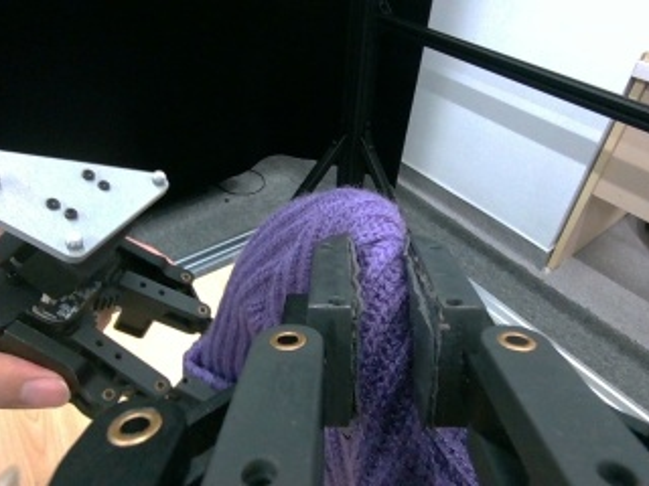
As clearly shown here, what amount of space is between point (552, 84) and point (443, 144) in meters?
0.714

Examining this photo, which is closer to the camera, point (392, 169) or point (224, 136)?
point (392, 169)

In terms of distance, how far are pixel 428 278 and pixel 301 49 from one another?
1746mm

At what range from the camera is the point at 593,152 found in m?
1.216

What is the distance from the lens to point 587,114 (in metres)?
1.186

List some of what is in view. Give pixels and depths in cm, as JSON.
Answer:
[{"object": "purple fabric", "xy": [378, 304], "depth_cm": 9.5}]

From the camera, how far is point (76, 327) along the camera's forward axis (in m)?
0.205

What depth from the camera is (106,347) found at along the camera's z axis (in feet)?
0.670

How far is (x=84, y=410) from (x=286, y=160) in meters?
1.890

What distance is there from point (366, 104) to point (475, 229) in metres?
0.633

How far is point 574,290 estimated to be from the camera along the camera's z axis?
1.413 m

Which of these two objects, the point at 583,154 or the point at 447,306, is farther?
the point at 583,154

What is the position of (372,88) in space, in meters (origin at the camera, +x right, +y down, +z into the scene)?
(0.152, -0.492, 1.392)

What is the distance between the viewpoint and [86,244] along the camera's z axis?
0.529ft

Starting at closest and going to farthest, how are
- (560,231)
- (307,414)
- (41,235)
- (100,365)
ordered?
(307,414) → (41,235) → (100,365) → (560,231)

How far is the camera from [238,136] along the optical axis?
1.730 m

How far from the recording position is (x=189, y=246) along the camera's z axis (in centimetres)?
156.9

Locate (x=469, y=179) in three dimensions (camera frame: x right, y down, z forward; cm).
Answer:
(53.7, -23.6, 161.0)
